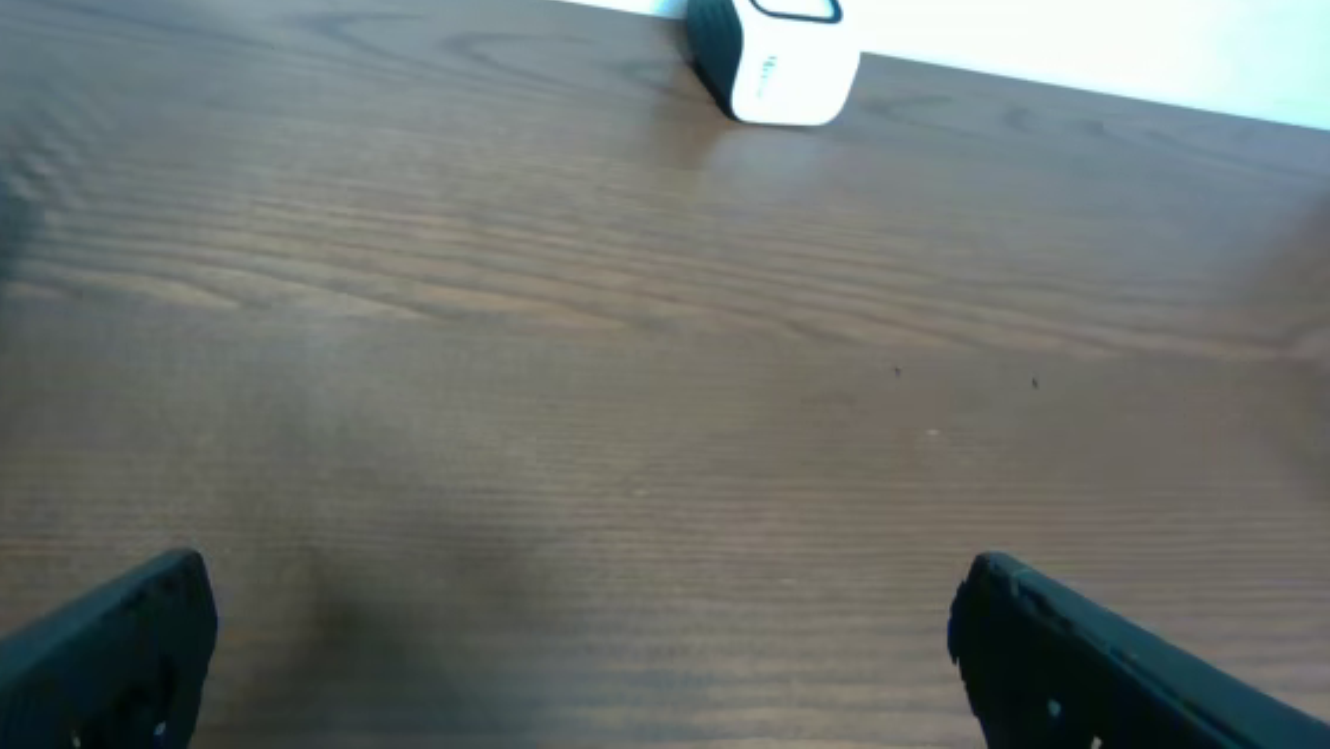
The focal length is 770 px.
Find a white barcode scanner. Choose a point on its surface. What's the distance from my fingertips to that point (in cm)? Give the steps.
Where the fingertips would meet: at (572, 597), depth ≈ 9.5 cm
White barcode scanner: at (771, 38), depth ≈ 46.4 cm
Forward = object depth - fingertip depth = 46.4 - 9.5 = 36.9 cm
Right of the fingertips ≈ 11.7 cm
Down from the fingertips ≈ -20.8 cm
Distance = √(forward² + right² + down²) = √(36.9² + 11.7² + (-20.8)²) = 43.9 cm
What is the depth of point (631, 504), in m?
0.276
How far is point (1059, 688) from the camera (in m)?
0.071
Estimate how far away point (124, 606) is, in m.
0.080
